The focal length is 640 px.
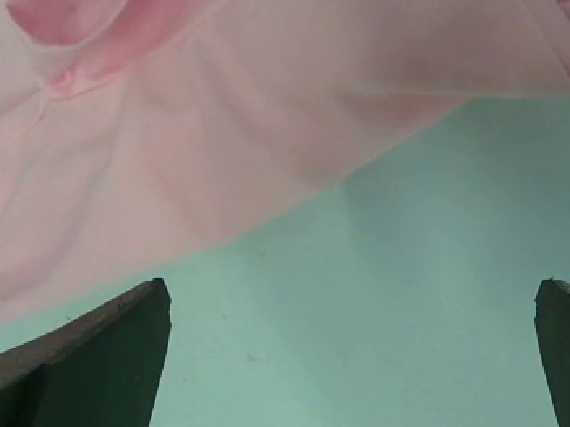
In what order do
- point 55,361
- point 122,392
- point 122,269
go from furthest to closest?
1. point 122,269
2. point 122,392
3. point 55,361

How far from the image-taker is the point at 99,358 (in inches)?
4.43

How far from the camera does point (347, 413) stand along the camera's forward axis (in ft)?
0.821

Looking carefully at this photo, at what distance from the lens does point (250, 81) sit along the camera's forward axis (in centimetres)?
23.9

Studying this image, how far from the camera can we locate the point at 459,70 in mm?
198

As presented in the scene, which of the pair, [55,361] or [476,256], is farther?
[476,256]

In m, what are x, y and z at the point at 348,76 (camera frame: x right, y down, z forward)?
(0.023, -0.047, 0.220)

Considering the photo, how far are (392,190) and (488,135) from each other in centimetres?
3.8

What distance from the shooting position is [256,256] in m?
0.254

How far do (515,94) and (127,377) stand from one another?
137 mm

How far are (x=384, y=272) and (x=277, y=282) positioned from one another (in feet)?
0.151

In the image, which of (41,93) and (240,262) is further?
(41,93)

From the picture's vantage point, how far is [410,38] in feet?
0.676

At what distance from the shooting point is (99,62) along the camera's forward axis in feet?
0.900

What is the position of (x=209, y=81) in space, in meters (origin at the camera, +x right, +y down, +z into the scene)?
(-0.028, -0.051, 0.248)

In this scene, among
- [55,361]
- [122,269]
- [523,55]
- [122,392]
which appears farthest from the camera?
[122,269]

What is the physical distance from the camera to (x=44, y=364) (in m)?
0.097

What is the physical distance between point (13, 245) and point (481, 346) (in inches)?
9.10

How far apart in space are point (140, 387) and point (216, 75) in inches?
5.67

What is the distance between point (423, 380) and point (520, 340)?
0.041 metres

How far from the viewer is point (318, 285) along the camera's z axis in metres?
0.244

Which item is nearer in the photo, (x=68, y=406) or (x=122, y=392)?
(x=68, y=406)

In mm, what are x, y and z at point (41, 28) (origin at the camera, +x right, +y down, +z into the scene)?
(-100, -77, 276)
